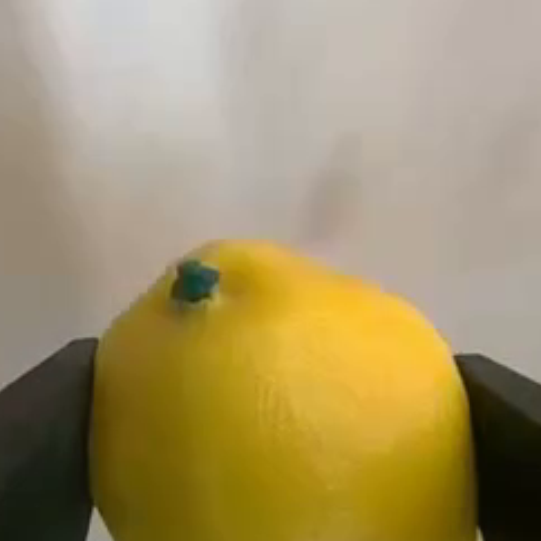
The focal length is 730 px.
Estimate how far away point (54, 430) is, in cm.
8.0
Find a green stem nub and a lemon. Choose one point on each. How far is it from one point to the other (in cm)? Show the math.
Green stem nub: at (197, 278), depth: about 9.0 cm
Lemon: at (287, 492), depth: about 7.9 cm
Gap across the image: about 2.5 cm
Depth gap = 9.0 - 7.9 = 1.1 cm
Straight-line distance = sqrt(gap across the image^2 + depth gap^2) = sqrt(2.5^2 + 1.1^2) = 2.7 cm
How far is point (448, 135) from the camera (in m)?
0.21
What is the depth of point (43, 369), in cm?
9.5
